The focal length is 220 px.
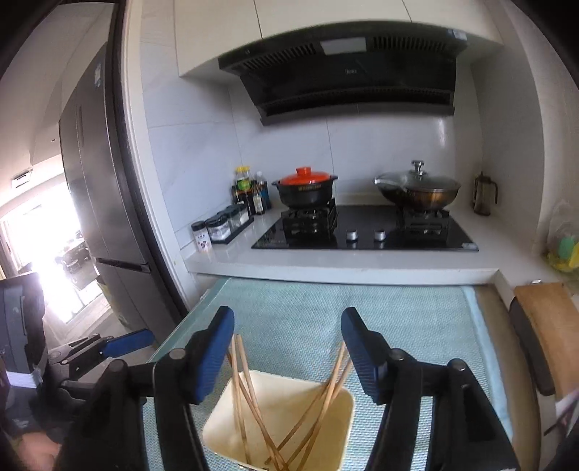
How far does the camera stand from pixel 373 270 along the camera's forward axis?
0.53 meters

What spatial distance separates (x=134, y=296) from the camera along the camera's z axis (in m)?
1.00

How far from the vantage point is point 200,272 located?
76.0cm

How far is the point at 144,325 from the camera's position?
1156mm

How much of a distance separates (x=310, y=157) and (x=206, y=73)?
634mm

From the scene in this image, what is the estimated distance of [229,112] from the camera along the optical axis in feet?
3.18

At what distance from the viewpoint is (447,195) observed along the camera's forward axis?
54.9 cm

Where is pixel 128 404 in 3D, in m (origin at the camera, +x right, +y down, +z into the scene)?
(-0.056, 0.054, 0.049)

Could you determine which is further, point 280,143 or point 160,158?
point 280,143

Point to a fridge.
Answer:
(91, 181)

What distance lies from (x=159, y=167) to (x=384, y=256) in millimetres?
762

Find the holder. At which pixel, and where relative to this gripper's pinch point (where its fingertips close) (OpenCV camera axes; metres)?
(290, 409), offset (0.004, 0.186, 0.124)

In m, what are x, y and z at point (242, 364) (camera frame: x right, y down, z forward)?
(-0.057, 0.151, 0.263)

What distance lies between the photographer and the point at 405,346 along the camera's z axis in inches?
14.50

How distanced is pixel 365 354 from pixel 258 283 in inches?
23.19

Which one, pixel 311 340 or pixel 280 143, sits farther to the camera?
pixel 280 143

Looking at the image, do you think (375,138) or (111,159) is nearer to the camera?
(111,159)

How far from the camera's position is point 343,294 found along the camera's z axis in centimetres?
54.6

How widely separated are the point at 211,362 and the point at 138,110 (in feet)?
2.56
